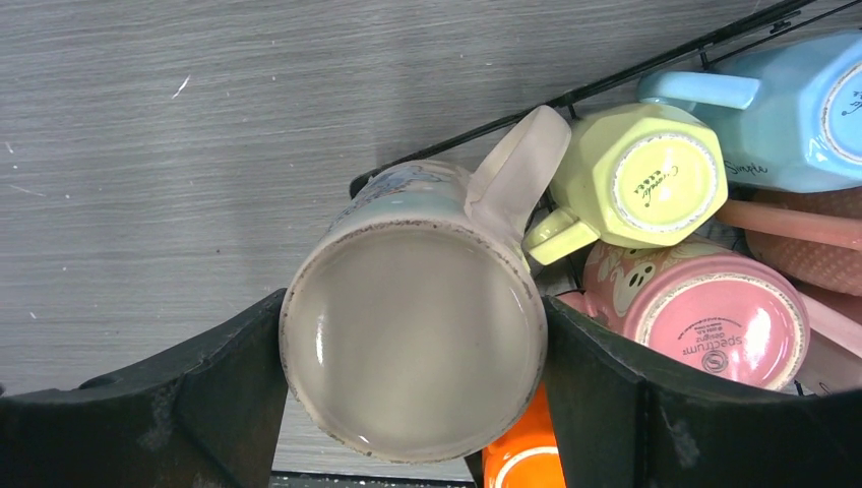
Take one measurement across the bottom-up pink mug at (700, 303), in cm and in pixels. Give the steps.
Real size ≈ 12.9 cm
Edges: (591, 254), (805, 350)
Size in pixels = sqrt((805 - 591)^2 + (350 - 254)^2) = 235 px
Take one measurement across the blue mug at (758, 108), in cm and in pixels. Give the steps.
Real size ≈ 7.4 cm
Edges: (748, 54), (773, 188)
Size in pixels = sqrt((773 - 748)^2 + (188 - 54)^2) = 136 px
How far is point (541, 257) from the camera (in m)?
0.279
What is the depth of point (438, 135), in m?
0.348
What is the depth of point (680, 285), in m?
0.210
